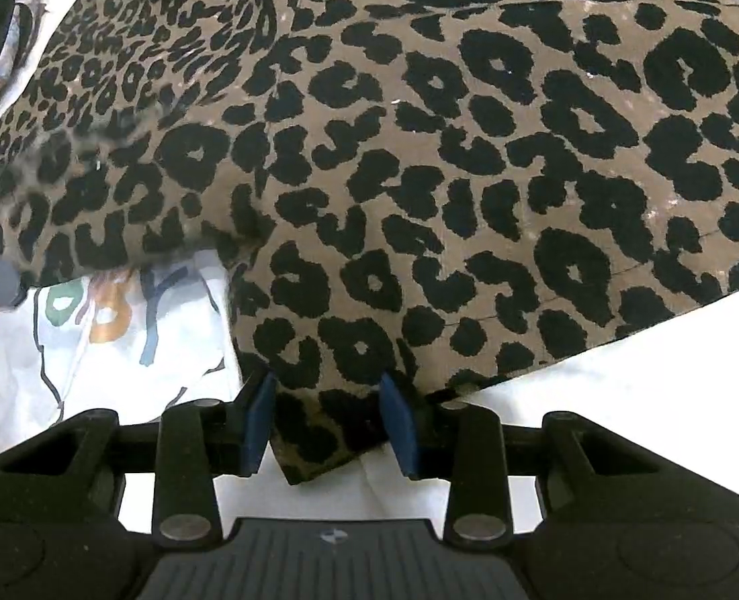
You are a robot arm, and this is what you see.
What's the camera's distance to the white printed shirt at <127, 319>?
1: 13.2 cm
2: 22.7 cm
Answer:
2
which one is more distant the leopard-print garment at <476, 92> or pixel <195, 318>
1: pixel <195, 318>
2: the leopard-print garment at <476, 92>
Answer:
1
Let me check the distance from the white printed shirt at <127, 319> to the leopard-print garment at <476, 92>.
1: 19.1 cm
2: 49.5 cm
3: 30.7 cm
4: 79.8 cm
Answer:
1
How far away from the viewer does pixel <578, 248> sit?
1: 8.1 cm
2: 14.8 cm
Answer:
2
